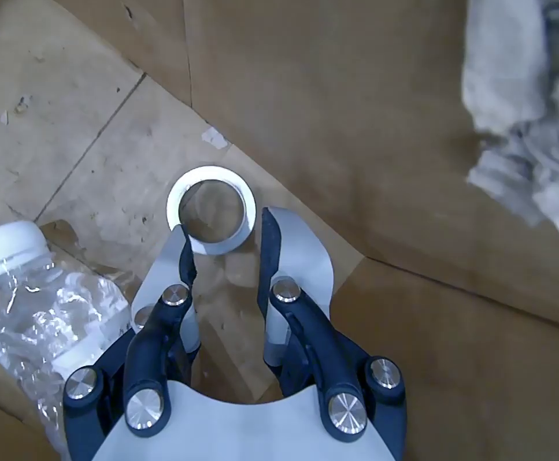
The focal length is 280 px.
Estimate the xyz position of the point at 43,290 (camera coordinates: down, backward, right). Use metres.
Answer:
(0.029, -0.123, -0.114)

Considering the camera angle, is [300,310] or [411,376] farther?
[411,376]

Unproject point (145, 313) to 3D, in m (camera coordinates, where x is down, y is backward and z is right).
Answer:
(0.025, -0.082, -0.041)

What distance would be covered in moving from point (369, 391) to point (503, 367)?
0.217 feet

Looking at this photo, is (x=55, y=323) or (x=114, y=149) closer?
(x=55, y=323)

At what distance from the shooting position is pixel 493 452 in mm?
85

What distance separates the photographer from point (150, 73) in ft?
0.48

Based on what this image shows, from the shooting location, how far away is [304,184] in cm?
15.0

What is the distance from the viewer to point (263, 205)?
0.18 metres

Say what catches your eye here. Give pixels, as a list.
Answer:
- silver ring (210,209)
- clear water bottle (48,301)
- grey-white cloth (555,69)

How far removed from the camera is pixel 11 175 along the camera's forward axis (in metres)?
0.14

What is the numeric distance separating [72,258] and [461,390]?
20.0 cm

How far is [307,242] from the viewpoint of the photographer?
0.312ft

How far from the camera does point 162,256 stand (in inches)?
3.94

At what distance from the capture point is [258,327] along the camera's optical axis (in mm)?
186

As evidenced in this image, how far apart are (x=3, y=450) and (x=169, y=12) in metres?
0.24

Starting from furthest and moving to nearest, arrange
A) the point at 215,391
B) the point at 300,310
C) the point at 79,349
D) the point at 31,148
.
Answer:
1. the point at 215,391
2. the point at 31,148
3. the point at 79,349
4. the point at 300,310

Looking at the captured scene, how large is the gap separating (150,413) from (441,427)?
10.2 centimetres
